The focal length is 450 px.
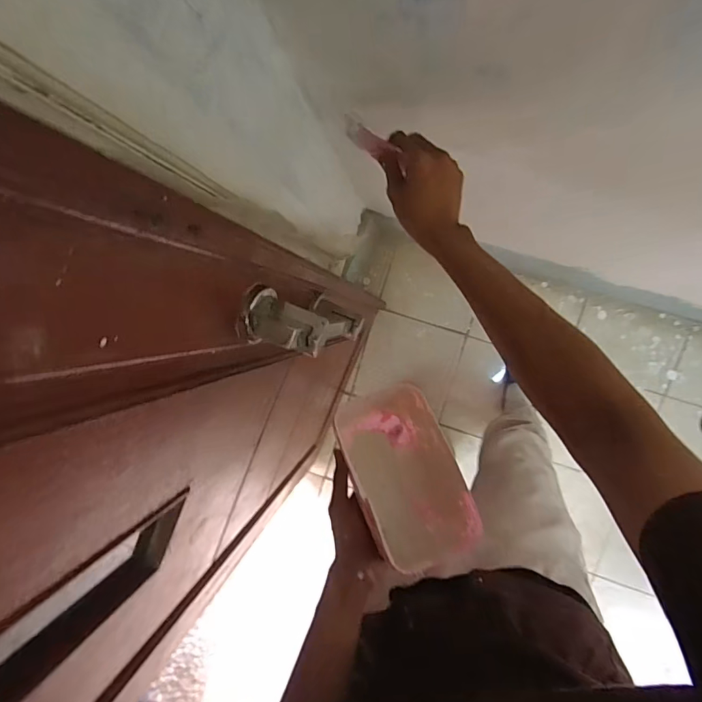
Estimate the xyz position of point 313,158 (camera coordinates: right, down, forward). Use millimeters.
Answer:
(-60, -311, 728)

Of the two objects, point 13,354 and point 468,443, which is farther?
point 468,443

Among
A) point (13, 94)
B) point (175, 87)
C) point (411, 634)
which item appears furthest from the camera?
point (411, 634)

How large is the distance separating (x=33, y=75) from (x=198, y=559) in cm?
52.9

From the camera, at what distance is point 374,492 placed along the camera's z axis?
549mm

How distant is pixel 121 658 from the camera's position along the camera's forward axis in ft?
1.454

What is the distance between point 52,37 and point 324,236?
2.188 feet

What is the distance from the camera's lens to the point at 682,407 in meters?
1.309

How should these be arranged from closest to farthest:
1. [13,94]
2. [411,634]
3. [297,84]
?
[13,94] → [411,634] → [297,84]

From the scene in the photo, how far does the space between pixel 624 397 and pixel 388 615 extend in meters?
0.353

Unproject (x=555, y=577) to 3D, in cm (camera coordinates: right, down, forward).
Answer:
(24.8, 27.5, 54.7)

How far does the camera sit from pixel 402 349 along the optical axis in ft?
4.721

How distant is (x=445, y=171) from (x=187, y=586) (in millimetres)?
589

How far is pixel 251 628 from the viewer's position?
5.668ft

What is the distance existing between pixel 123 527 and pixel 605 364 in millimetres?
403

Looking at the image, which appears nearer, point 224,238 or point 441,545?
point 224,238

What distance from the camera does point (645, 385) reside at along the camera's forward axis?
1.347m

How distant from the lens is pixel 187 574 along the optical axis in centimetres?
55.6

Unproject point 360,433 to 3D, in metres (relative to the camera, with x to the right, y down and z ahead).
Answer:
(0.012, 0.102, 0.558)

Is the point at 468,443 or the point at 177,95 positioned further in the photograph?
the point at 468,443

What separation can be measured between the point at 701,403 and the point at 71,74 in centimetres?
157.6

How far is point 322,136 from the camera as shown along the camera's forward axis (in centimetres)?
71.9

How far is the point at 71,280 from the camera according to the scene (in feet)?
0.620
